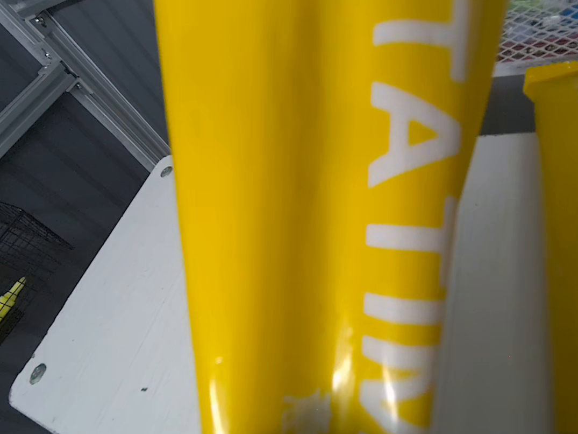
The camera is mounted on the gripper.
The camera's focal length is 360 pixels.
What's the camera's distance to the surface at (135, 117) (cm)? 68.5
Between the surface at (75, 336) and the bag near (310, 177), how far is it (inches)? 10.0
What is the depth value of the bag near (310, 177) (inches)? 2.3
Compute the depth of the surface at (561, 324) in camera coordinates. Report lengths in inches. 4.4
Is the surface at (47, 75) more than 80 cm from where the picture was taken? Nope.
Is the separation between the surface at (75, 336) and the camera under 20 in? Yep.
